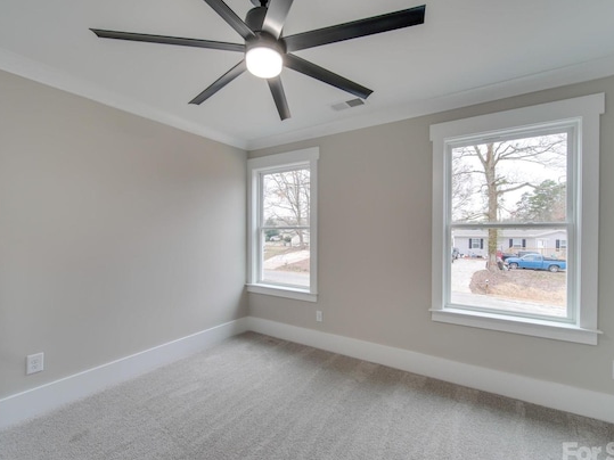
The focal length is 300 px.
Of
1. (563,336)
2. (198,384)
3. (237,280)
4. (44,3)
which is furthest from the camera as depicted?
(237,280)

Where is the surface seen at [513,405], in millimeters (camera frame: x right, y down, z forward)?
(1575, 1345, 2185)

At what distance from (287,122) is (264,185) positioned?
1.01 meters

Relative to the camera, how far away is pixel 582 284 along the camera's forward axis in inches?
81.9

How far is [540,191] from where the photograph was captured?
231 cm

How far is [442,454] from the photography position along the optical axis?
5.66 ft

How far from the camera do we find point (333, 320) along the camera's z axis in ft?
10.7

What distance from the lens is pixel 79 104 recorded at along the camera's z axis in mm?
2444

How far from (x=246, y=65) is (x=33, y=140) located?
1809mm

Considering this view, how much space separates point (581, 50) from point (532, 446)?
258cm

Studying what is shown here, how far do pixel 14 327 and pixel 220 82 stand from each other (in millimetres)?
2209

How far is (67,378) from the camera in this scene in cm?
235

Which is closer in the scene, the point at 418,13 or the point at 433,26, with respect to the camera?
the point at 418,13

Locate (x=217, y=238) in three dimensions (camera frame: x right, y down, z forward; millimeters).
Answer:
(-1073, 107, 3575)

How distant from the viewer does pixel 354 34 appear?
134cm

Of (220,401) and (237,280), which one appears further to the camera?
(237,280)

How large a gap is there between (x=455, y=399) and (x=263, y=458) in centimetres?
154

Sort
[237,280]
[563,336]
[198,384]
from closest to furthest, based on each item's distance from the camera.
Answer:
[563,336]
[198,384]
[237,280]

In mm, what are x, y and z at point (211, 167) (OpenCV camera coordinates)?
(-1111, -719, 3500)

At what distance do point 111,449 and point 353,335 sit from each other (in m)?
2.14

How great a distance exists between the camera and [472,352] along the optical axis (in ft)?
8.12

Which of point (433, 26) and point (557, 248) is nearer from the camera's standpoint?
point (433, 26)

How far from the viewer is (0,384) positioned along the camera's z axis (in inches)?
80.9
